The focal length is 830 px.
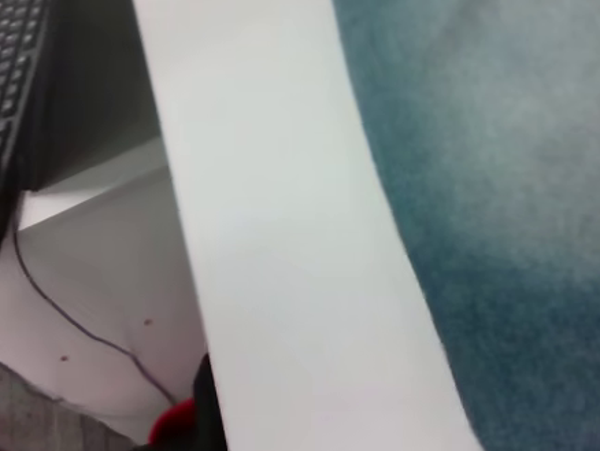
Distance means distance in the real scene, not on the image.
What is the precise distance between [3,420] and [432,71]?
1.495m

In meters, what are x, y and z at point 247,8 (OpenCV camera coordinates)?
(-0.023, -0.095, 0.360)

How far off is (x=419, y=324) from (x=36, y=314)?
24.47 inches

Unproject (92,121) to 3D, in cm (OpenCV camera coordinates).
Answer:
(-17.9, -9.0, 72.0)

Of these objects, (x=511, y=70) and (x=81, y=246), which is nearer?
(x=511, y=70)

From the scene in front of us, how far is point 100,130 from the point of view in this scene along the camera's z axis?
708 millimetres

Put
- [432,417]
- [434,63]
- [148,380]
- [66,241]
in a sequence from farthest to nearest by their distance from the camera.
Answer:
1. [148,380]
2. [66,241]
3. [434,63]
4. [432,417]

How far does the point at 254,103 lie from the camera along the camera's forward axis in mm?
325

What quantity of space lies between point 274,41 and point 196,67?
3.8 cm

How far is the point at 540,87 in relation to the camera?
0.256 meters

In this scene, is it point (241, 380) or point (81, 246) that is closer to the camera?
point (241, 380)

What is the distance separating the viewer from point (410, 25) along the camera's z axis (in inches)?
11.66

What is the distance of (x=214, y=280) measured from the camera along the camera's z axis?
0.284 metres

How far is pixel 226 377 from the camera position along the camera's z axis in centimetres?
26.0

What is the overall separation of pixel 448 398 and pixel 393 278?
0.042 m

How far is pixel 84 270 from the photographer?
74.7 centimetres

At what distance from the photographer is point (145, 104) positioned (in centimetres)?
70.1

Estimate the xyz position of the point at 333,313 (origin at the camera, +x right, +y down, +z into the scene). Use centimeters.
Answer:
(1.0, 2.7, 25.4)

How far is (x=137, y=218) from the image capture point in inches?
27.60

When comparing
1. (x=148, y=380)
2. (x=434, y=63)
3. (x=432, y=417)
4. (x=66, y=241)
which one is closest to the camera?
(x=432, y=417)

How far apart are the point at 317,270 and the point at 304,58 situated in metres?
0.100

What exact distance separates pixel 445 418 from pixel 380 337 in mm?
32
